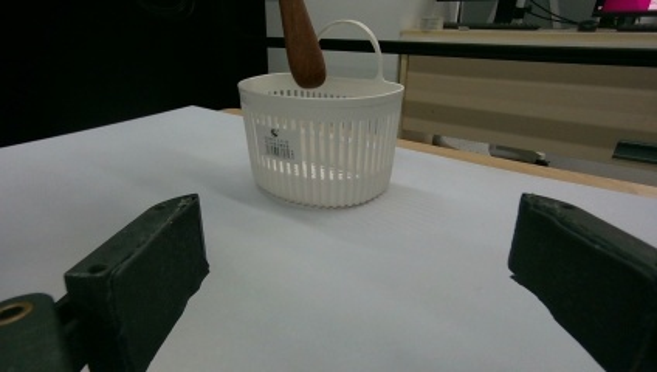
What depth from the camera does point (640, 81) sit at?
3.394ft

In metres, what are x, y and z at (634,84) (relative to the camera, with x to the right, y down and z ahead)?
(0.962, -0.320, 1.045)

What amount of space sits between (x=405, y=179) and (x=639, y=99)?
116.2 centimetres

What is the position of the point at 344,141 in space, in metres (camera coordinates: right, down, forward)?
(0.015, -0.038, 0.281)

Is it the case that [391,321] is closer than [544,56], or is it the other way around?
[391,321]

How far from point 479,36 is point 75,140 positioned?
4.159ft

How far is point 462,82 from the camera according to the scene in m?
1.33

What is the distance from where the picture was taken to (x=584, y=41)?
3.504 ft

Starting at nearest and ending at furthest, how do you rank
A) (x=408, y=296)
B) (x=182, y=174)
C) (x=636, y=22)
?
(x=408, y=296) → (x=182, y=174) → (x=636, y=22)

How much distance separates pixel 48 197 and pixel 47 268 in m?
0.13

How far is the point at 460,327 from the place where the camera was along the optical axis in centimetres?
19.2

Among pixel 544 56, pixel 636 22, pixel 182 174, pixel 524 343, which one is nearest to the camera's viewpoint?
pixel 524 343

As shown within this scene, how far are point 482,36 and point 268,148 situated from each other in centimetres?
121.0

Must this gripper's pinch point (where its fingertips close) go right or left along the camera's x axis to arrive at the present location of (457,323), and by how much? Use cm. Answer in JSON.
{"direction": "right", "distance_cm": 6.7}

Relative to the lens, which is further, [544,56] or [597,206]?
[544,56]

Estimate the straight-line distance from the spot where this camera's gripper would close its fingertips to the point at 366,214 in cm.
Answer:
19.5

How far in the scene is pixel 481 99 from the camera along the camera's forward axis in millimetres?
1320

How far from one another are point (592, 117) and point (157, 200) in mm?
1375

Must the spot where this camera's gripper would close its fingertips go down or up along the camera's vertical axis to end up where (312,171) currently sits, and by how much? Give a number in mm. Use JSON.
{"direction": "up", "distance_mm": 22}

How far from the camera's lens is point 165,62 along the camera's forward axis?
46.38 inches

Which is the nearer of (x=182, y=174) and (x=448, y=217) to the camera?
(x=448, y=217)

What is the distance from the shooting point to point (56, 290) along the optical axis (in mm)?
215

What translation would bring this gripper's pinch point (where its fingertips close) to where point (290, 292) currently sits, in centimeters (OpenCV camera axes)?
(-3.2, 6.0, 10.4)

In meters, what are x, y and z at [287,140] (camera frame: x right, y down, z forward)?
(-0.033, -0.039, 0.285)

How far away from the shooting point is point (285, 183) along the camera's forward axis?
1.013 ft

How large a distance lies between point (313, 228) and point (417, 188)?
13.1 centimetres

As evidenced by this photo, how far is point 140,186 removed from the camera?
35.0 centimetres
